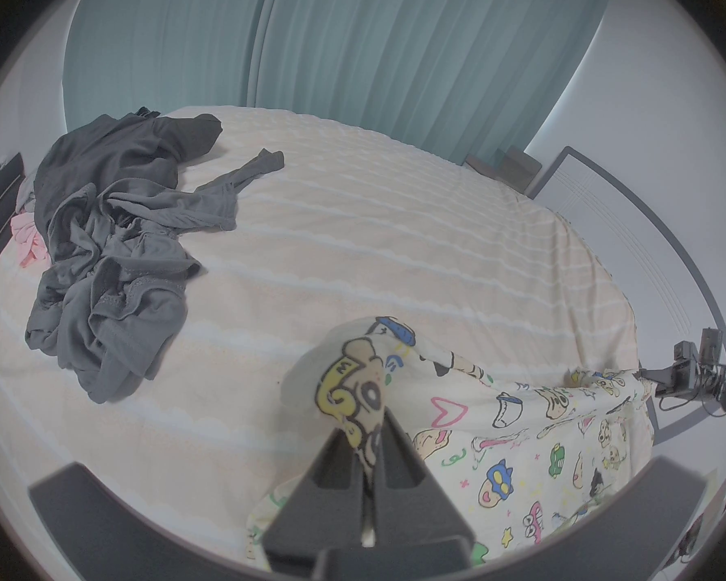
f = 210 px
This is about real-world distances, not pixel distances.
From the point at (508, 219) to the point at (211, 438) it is 85.8 centimeters.
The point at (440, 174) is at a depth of 67.4 centimeters.
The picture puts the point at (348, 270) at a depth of 25.1 centimeters.
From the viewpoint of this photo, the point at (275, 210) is 28.5 centimeters away.
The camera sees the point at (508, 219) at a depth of 60.9 centimeters.
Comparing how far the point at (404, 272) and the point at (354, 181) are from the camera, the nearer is the point at (404, 272).
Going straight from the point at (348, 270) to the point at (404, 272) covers 7.6 centimeters.
